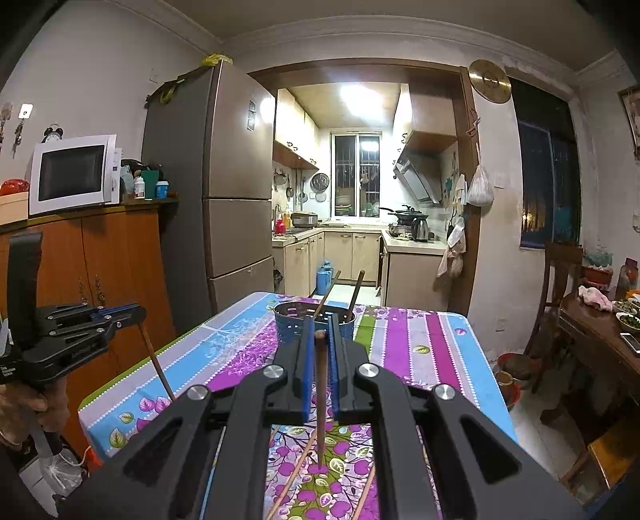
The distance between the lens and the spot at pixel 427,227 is 2039 mm.
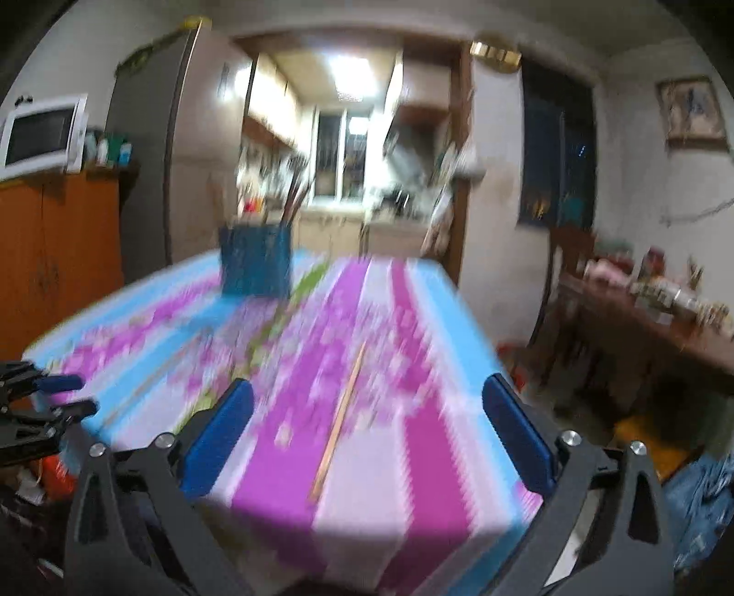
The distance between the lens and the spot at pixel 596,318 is 771 mm.
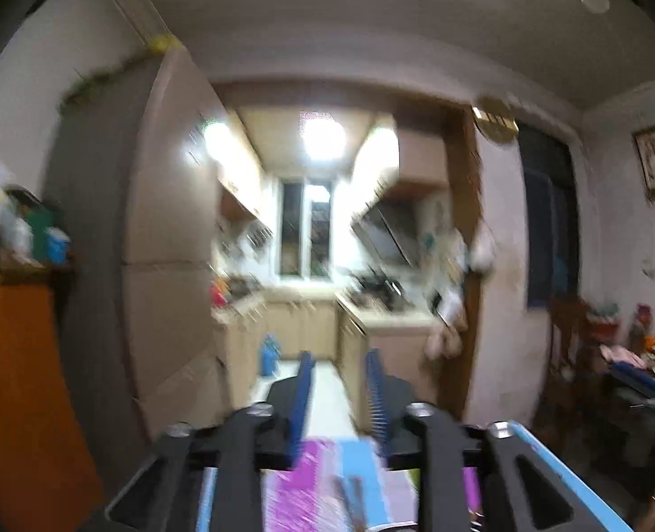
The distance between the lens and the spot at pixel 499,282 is 1303 mm.
